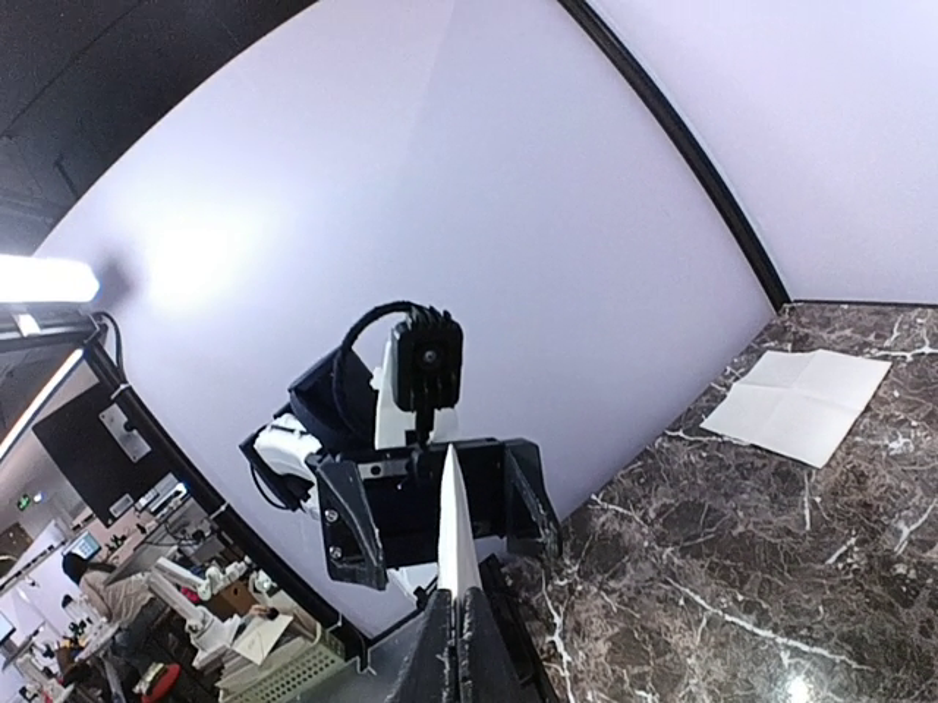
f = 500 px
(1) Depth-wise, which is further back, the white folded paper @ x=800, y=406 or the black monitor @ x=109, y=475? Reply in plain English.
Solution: Probably the black monitor.
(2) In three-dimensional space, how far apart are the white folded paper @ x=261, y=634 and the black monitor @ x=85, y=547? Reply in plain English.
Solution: Straight line: 3.548 metres.
